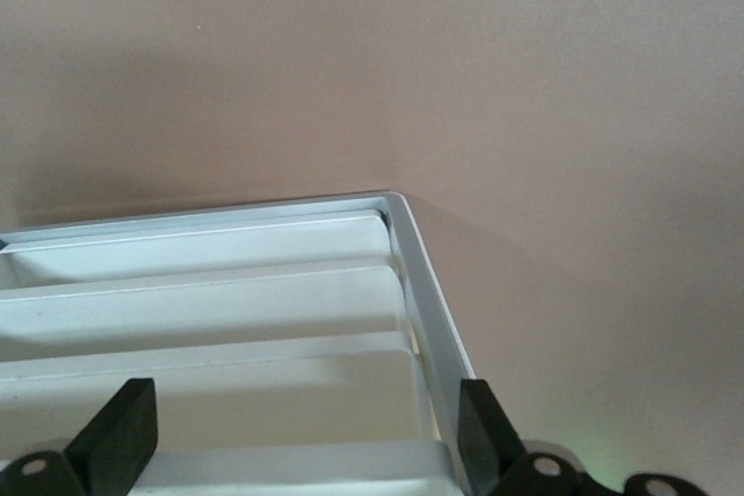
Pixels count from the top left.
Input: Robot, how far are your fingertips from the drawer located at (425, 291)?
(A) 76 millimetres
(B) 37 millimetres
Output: A
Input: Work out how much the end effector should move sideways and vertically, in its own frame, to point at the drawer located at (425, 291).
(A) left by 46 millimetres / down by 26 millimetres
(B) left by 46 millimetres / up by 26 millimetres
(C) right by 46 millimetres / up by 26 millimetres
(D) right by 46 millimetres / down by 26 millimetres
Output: C
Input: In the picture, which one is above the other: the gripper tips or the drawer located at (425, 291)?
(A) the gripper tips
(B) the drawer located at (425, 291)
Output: B
